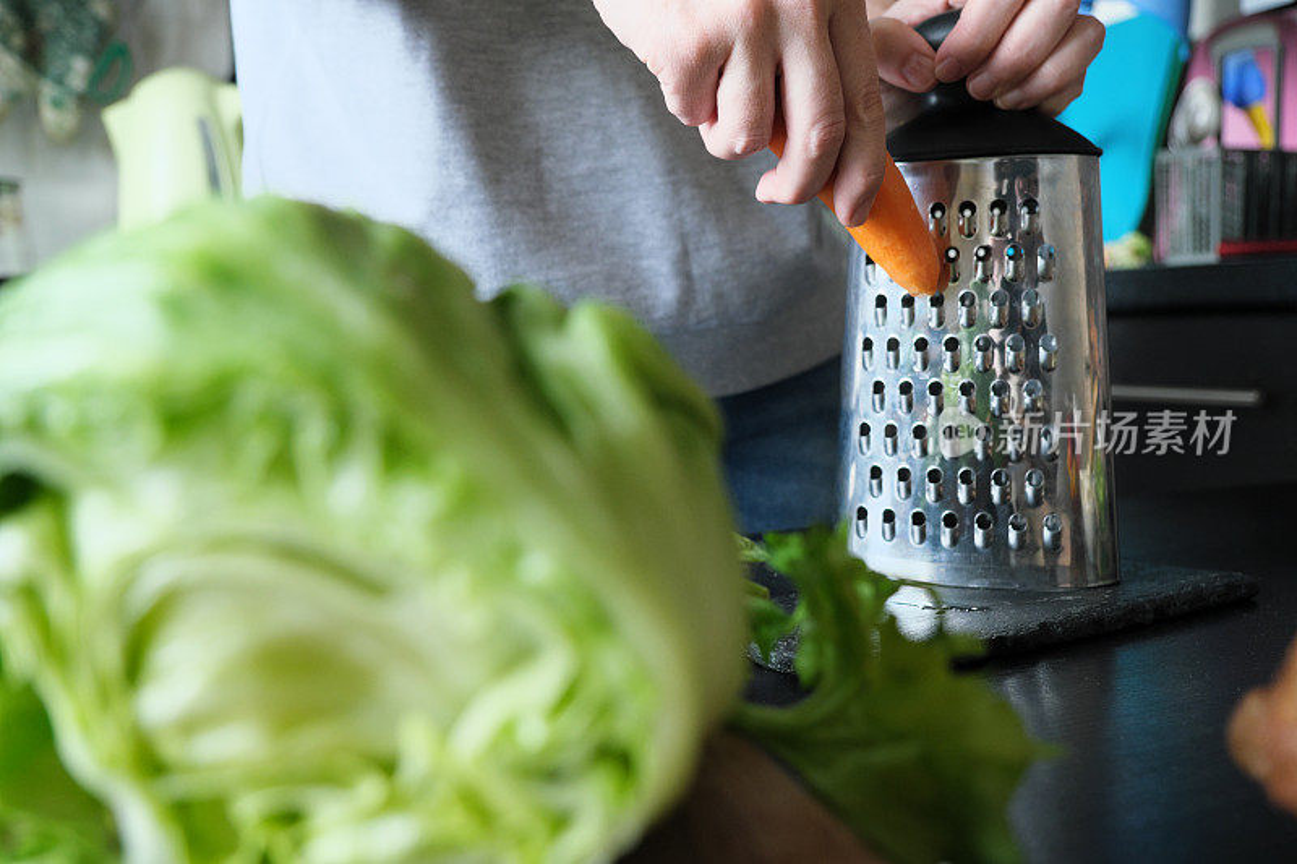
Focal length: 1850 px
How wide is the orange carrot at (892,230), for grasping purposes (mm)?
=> 27
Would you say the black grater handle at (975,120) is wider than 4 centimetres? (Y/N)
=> Y
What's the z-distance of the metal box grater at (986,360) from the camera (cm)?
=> 75.1
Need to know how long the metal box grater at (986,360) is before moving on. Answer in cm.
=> 23.0
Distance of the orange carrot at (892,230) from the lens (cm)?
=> 71.8
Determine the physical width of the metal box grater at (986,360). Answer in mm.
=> 104
